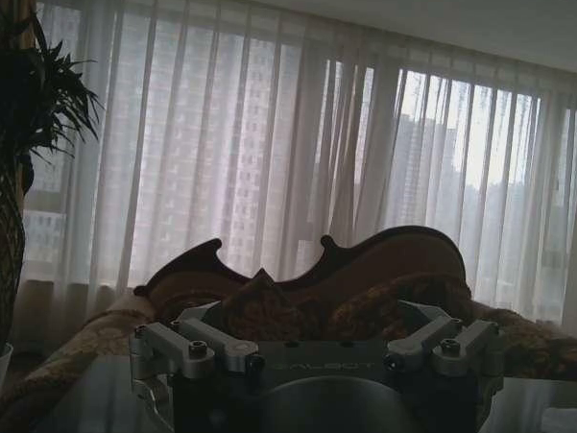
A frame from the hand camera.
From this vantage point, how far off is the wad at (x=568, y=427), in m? approx. 0.480 meters
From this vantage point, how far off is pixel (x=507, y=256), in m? approx. 2.747 meters
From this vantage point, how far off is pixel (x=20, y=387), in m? approx. 0.823 meters
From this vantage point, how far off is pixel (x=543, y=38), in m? approx. 2.131 meters
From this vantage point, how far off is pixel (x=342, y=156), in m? approx. 2.507 meters
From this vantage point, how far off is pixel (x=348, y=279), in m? approx. 1.855 meters
